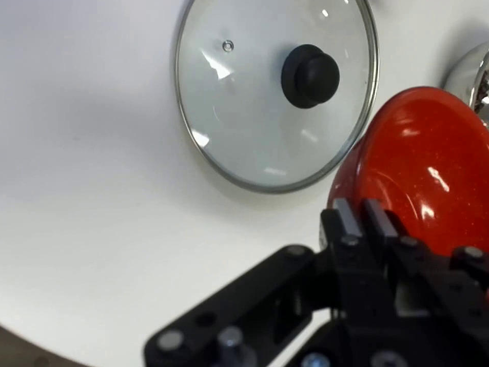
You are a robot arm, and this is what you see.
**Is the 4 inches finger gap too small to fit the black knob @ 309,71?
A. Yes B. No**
B

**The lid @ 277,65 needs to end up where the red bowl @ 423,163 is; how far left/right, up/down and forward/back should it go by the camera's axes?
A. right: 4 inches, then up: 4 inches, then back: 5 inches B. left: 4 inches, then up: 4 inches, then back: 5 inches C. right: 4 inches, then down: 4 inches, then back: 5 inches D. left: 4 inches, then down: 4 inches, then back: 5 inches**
C

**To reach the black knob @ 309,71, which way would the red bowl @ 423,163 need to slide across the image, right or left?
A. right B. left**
B

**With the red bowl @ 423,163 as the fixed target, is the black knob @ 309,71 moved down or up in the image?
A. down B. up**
A

